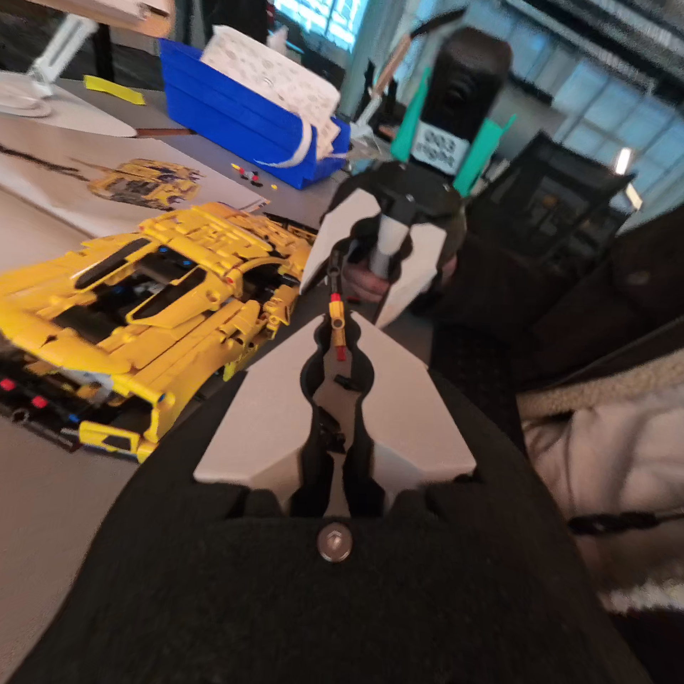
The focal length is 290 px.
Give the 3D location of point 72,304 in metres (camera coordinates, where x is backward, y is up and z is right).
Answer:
(-0.143, 0.019, -0.135)

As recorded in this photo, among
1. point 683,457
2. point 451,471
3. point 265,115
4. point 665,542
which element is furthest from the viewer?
point 265,115

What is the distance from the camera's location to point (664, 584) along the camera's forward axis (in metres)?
0.155

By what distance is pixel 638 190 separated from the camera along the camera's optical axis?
4973 millimetres

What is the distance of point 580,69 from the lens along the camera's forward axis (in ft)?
15.111

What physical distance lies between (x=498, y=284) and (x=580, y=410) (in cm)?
15.2

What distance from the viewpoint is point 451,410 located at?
8.0cm

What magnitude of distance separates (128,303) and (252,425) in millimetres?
151

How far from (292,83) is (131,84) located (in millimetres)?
2958

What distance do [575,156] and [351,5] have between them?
5.701 metres

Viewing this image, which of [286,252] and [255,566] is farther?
[286,252]

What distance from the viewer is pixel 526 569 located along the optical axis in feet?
0.153

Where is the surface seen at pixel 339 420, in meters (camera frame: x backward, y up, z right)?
(-0.221, -0.061, -0.002)

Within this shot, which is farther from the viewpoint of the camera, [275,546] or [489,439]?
[489,439]

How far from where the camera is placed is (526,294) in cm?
31.8

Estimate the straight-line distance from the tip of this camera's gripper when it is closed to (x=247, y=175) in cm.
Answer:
43.7

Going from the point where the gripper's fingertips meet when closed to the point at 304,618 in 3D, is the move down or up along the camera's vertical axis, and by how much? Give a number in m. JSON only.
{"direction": "down", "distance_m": 0.054}

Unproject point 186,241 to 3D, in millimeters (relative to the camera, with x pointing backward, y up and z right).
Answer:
(-185, 65, -100)

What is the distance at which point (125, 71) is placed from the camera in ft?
8.328

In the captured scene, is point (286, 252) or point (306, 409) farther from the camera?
point (286, 252)

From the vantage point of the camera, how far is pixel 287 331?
26.5 centimetres

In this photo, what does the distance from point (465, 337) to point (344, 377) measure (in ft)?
0.602

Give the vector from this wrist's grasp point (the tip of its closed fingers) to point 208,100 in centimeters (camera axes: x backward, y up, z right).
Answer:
(-31.9, 38.1, -22.0)

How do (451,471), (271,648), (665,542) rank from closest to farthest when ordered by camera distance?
(271,648)
(451,471)
(665,542)

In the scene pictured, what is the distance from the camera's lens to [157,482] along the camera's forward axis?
0.205 feet

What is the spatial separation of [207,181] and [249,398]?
17.03 inches

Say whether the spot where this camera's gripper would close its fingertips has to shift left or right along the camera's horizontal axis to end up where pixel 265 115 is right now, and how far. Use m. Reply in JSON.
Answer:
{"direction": "left", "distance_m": 0.122}
